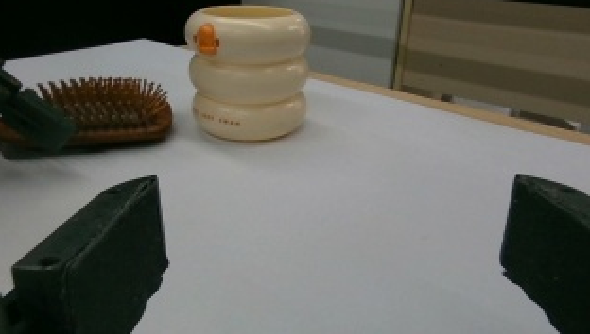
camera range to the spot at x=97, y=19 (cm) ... 142.1
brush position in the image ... x=101, y=114
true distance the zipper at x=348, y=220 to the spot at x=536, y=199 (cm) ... zipper not visible
